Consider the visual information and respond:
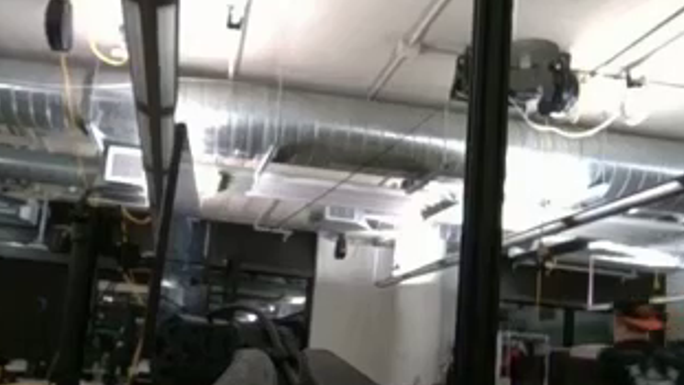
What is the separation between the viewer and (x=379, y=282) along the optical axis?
534.3cm

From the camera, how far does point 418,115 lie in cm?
428.1

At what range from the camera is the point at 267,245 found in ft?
17.200

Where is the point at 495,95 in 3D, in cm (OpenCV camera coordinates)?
(14.4, -9.1, 72.4)

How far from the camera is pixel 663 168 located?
14.566 ft

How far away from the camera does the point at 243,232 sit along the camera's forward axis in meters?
5.219

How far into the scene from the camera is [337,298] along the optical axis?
17.285 feet

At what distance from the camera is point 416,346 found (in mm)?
5255

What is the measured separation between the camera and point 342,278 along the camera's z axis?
5318 millimetres

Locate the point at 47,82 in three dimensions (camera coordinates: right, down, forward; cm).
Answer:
(-159.2, -60.1, 372.5)

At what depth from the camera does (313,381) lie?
3.62 inches

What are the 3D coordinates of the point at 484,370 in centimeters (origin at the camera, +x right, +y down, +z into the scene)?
(13.1, 16.7, 68.0)
